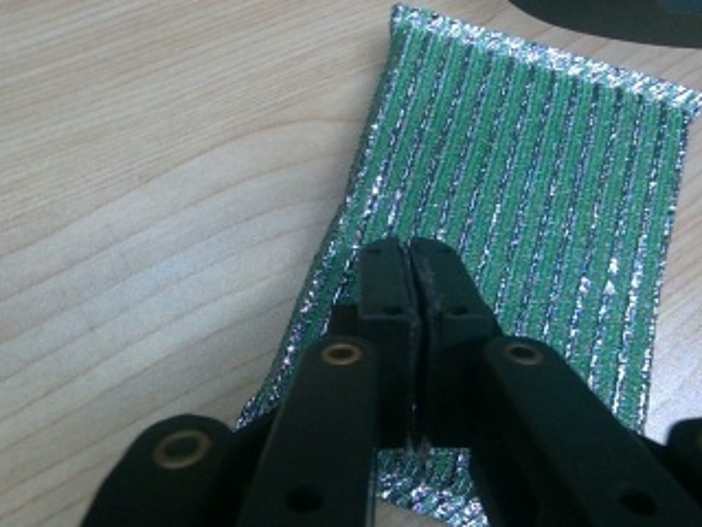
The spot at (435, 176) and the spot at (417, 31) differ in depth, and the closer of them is the spot at (435, 176).
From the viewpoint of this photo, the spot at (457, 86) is 13.5 cm away.
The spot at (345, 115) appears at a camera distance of 14.3 cm.
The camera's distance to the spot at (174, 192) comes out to 13.4 cm.
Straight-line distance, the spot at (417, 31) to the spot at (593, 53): 6.3 cm.
